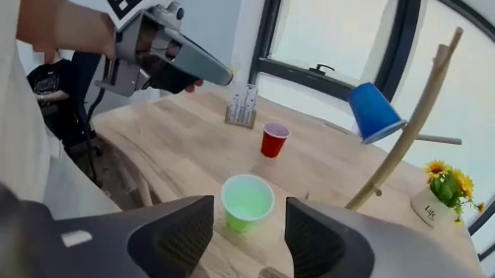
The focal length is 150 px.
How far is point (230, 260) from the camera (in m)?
0.17
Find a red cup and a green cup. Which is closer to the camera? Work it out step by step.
Red cup: pixel (272, 138), depth ≈ 35.8 cm
Green cup: pixel (246, 196), depth ≈ 22.5 cm
Compare the depths: 22.5 < 35.8
Answer: green cup
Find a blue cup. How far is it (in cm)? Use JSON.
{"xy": [378, 119], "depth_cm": 15.8}
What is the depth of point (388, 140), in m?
0.79
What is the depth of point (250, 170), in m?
0.34
